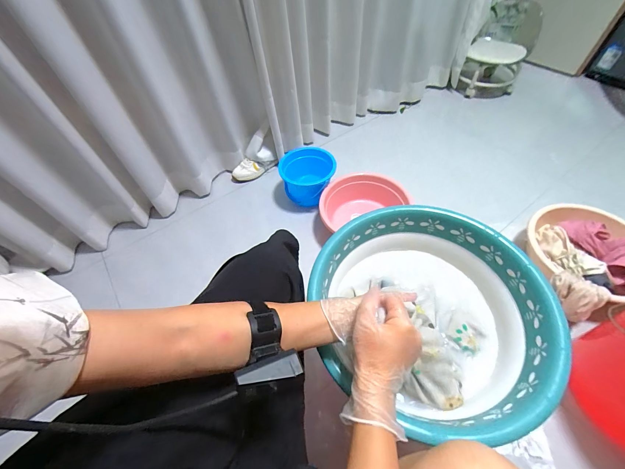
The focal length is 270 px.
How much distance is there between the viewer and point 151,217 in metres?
1.099

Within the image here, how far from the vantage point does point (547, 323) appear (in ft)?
1.340

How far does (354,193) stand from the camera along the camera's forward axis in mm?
1043

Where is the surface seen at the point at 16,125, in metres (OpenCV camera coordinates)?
(-0.769, -0.283, 0.710)

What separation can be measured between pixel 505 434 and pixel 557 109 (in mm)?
1767

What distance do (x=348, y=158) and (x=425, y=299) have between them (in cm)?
103.6

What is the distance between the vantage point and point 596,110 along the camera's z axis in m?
1.361

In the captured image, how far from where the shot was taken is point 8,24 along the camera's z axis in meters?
0.595

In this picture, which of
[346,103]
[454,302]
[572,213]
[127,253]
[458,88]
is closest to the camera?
[454,302]

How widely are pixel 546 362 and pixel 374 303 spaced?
10.58 inches

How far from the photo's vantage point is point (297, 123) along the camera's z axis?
3.904 feet

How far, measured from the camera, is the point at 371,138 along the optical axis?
1432 millimetres

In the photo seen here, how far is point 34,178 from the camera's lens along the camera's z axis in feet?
2.624

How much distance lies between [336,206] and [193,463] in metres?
0.864

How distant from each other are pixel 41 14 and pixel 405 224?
92.4 cm

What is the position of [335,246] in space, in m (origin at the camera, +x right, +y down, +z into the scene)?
(0.043, 0.022, 0.507)

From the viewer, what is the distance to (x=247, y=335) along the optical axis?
30.3cm

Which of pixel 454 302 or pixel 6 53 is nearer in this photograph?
pixel 454 302

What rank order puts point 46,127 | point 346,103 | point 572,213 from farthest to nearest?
point 346,103, point 572,213, point 46,127

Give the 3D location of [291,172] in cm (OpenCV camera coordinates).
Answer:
(-8.5, -25.1, 110.1)

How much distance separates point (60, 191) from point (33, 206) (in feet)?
0.264

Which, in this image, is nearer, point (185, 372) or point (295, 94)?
point (185, 372)

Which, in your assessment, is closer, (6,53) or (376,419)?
(376,419)
